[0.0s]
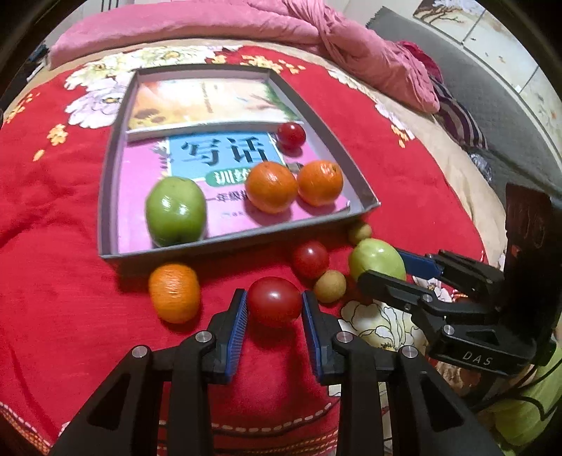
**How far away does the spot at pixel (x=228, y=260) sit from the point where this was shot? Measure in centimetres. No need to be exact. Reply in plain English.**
Around 16cm.

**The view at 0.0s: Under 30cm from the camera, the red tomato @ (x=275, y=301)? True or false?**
True

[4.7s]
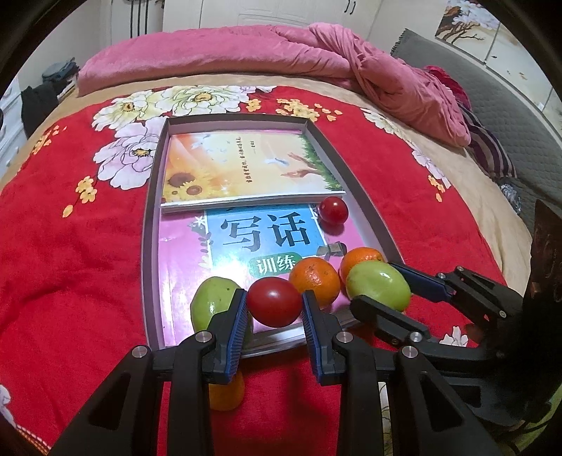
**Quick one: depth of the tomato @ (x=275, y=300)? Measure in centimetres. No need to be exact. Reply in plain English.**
11cm.

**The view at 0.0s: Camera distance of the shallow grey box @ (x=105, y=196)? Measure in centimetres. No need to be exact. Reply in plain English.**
About 12cm.

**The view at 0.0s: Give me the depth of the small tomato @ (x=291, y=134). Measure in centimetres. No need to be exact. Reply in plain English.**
I'd say 21cm.

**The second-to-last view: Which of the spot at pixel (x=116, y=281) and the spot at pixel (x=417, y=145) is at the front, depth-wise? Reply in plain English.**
The spot at pixel (x=116, y=281) is closer to the camera.

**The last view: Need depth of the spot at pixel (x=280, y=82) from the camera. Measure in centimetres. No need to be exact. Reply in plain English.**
Depth: 49cm.

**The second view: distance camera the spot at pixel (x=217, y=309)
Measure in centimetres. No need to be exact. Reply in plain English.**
Looks like 13cm.

